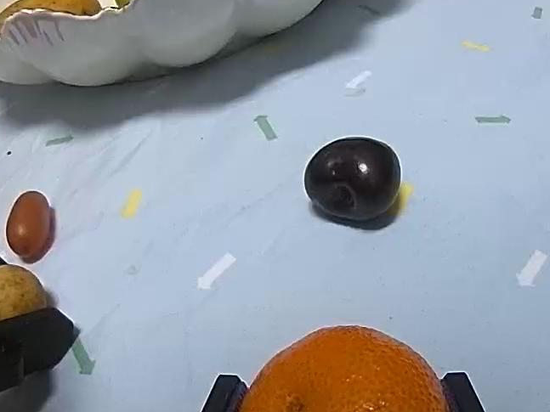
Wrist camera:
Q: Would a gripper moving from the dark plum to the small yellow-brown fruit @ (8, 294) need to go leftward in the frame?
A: Yes
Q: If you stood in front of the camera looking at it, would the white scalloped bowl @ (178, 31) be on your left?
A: No
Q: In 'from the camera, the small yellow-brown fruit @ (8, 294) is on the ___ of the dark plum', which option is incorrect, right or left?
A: Right
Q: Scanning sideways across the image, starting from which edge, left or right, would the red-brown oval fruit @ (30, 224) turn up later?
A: Right
